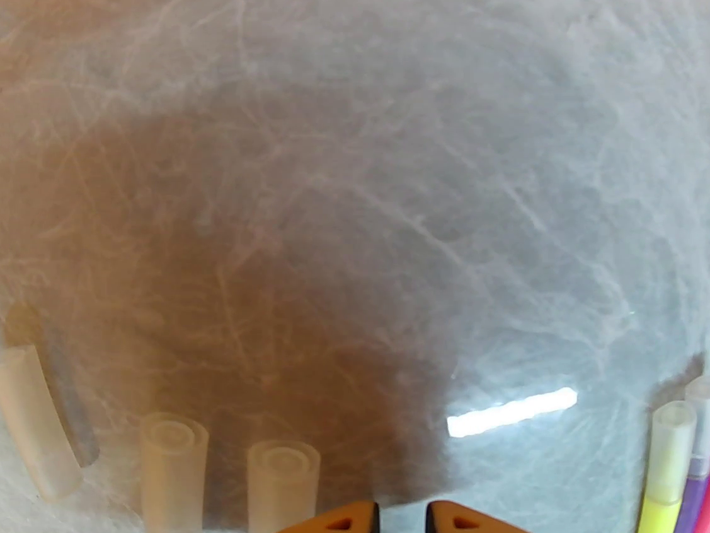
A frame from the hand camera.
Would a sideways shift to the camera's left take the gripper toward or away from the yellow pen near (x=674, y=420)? away from
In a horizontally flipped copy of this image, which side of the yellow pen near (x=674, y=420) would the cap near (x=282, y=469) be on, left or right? right
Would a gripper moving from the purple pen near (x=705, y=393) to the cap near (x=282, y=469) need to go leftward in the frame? yes
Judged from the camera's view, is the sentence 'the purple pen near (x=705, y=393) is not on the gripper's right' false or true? false
